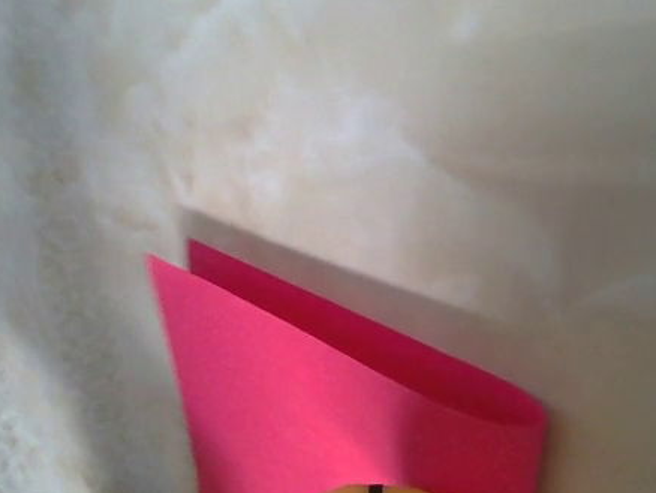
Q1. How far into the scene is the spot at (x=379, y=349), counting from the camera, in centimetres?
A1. About 10.2 cm.

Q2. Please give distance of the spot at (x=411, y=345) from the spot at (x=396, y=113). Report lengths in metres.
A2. I get 0.037 m.

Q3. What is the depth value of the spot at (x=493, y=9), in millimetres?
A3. Depth: 76 mm.

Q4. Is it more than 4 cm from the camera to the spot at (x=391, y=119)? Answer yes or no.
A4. Yes.

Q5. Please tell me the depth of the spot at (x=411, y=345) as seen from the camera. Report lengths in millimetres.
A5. The spot at (x=411, y=345) sits about 97 mm away.

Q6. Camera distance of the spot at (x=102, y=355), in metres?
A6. 0.194 m or so.

